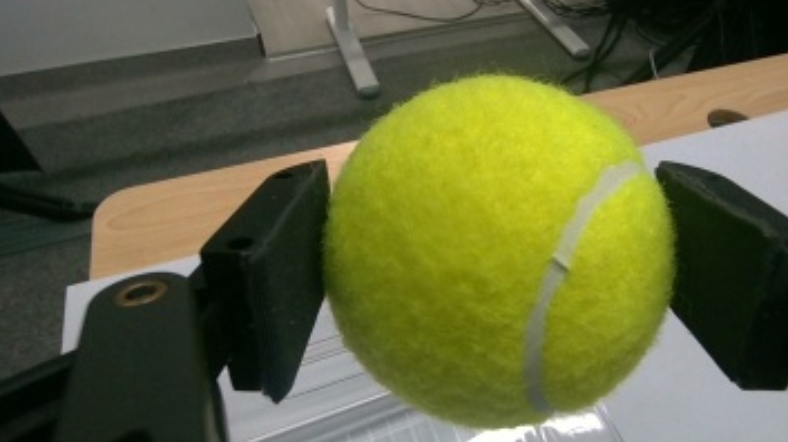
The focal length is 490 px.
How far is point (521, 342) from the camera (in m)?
0.079
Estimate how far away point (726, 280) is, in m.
0.086
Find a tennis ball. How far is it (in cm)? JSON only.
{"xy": [501, 231], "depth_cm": 7.7}
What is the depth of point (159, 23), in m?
1.474
